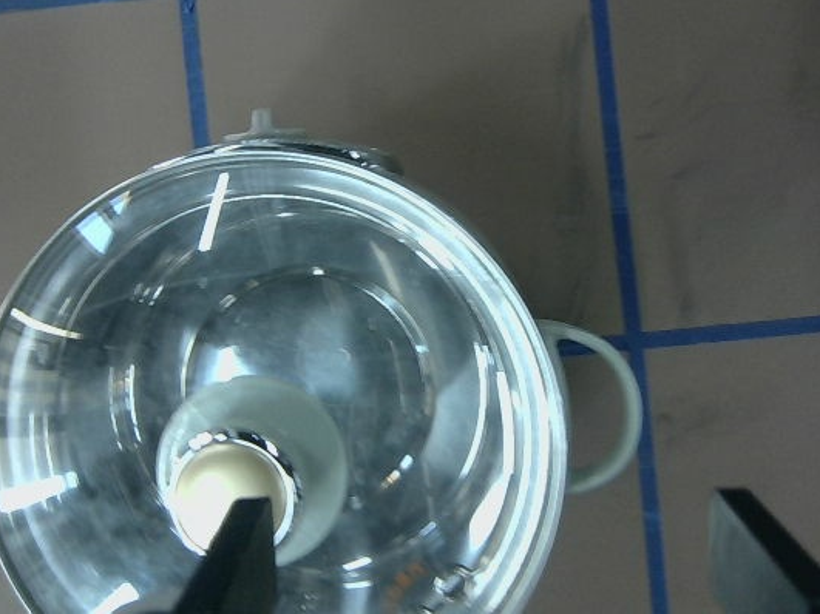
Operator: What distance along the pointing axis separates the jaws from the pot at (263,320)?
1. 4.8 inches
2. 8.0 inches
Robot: 2
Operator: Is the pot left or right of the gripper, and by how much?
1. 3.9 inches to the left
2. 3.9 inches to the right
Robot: 1
